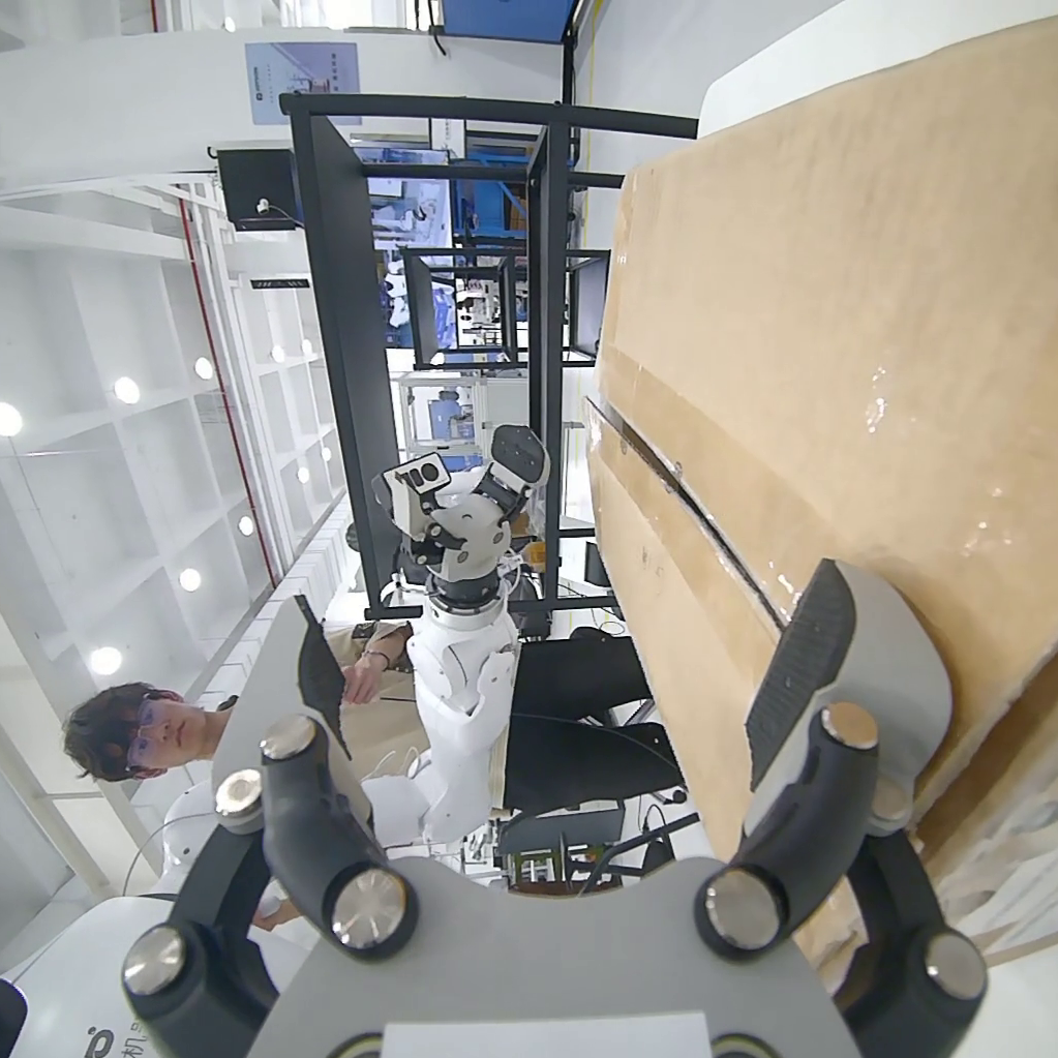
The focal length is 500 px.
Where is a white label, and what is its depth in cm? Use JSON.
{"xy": [624, 1052], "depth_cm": 4.6}
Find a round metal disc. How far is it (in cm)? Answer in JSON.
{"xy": [155, 957], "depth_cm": 5.8}
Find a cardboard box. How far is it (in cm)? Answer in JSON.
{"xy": [964, 354], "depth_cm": 7.5}
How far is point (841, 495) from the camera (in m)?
0.10
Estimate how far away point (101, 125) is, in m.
2.66
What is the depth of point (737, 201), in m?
0.14
